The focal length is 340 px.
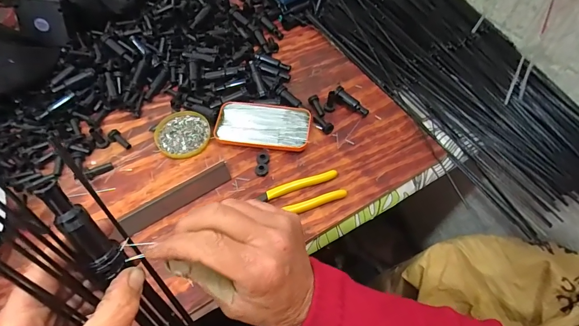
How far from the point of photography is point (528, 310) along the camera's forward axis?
2.026 ft

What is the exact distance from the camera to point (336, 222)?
1.533ft

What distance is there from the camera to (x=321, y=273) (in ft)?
0.918

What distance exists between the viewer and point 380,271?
115.5cm

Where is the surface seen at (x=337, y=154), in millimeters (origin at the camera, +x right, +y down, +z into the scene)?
(74, -13, 527)

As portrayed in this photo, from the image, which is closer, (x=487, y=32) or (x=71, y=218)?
(x=71, y=218)

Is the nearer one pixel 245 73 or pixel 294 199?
pixel 294 199

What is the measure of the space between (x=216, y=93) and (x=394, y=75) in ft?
1.034

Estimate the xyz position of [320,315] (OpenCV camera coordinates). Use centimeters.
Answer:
(2.4, 11.7, 26.3)

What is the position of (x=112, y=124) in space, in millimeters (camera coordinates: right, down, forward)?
(-290, -62, 562)

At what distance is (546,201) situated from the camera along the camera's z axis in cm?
50.1

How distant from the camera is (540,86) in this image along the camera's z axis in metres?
0.551

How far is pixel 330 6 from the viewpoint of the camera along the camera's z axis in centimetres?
68.6

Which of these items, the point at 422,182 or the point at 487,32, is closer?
the point at 422,182

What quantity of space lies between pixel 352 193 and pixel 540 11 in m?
0.409

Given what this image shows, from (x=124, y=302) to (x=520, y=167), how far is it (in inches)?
21.92

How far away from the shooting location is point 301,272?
255mm

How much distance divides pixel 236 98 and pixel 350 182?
23.3cm

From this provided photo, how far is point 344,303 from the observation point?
27.5cm

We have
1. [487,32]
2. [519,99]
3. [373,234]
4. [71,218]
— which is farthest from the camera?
[373,234]

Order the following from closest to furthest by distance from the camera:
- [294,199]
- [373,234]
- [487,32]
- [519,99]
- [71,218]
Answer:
[71,218]
[294,199]
[519,99]
[487,32]
[373,234]

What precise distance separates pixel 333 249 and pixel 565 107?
31.93 inches

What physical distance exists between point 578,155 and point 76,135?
75.5 cm
